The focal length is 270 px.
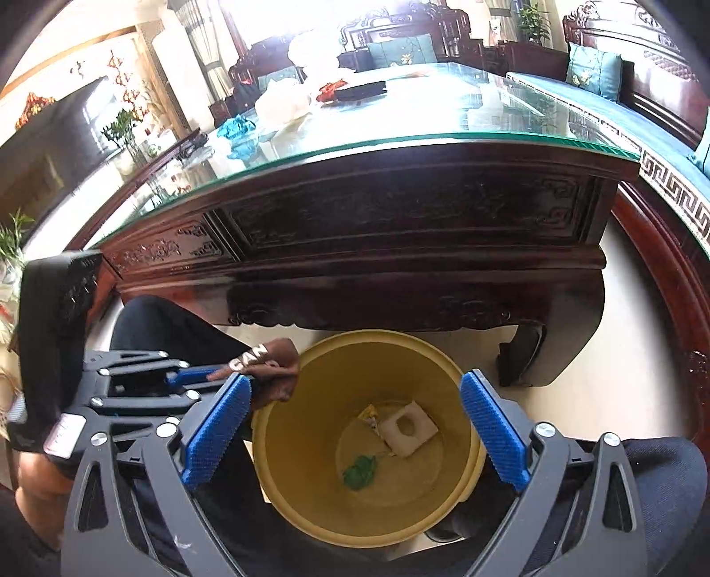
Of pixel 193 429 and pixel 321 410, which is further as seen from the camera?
pixel 321 410

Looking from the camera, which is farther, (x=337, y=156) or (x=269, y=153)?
(x=269, y=153)

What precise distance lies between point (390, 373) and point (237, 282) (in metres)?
0.281

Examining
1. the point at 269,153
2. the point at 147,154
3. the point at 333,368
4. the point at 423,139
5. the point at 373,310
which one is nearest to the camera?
the point at 423,139

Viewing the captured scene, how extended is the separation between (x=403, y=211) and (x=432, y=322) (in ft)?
0.523

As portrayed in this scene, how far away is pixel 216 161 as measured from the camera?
1.052 feet

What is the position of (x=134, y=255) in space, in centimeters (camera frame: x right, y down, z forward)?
(-43.0, -8.3, 40.5)

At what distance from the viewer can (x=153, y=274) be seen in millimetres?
436

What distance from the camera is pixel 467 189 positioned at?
21.4cm

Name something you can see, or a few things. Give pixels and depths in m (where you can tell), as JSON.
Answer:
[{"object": "dark carved wooden table", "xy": [399, 222], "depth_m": 0.263}, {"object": "yellow wrapper", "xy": [369, 413], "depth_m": 0.517}, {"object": "yellow bin", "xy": [444, 497]}, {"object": "green scrap", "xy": [359, 473], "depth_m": 0.449}, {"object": "cloth", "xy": [271, 368], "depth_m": 0.170}]

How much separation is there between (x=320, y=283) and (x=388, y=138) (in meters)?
0.203

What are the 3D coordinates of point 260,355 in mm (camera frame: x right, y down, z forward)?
(-63, 39, 175)

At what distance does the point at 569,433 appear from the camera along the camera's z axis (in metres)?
0.373

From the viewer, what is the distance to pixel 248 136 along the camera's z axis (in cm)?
38.2

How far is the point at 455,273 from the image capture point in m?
0.290

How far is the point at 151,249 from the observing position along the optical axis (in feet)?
1.251

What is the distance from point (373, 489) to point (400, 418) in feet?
0.506

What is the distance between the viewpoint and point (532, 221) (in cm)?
22.4
